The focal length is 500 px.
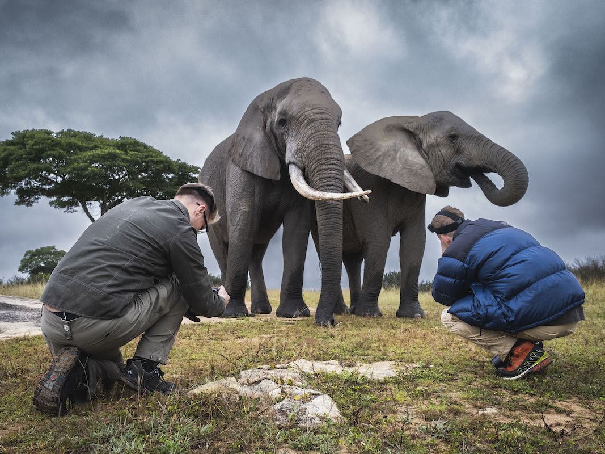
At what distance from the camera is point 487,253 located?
3.87m

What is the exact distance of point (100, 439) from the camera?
2513mm

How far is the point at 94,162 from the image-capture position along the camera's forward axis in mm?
23644

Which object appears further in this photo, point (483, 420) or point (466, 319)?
point (466, 319)

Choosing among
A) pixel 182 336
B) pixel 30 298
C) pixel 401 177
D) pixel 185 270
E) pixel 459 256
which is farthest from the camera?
pixel 30 298

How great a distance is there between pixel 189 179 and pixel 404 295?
2064 cm

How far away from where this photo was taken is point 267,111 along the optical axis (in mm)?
8229

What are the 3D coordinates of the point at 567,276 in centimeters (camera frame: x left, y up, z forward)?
(-201, -38, 381)

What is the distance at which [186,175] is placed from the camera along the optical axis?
89.8 ft

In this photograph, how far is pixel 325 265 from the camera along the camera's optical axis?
290 inches

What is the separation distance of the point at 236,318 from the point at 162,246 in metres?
5.41

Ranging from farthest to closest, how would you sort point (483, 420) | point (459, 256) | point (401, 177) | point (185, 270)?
point (401, 177) → point (459, 256) → point (185, 270) → point (483, 420)

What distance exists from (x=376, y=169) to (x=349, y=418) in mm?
6503

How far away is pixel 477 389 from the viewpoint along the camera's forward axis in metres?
3.58

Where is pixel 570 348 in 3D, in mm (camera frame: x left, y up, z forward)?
(-2852, -1289, 5337)

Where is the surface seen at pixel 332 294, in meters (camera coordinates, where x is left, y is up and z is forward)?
(-0.43, -0.96, 7.20)

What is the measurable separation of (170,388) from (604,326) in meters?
6.62

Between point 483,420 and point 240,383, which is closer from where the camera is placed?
point 483,420

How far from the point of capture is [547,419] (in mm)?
2989

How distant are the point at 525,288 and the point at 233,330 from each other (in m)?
4.09

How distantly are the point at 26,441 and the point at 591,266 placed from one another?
17880mm

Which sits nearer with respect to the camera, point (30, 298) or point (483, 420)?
point (483, 420)

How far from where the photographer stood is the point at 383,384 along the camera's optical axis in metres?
3.61
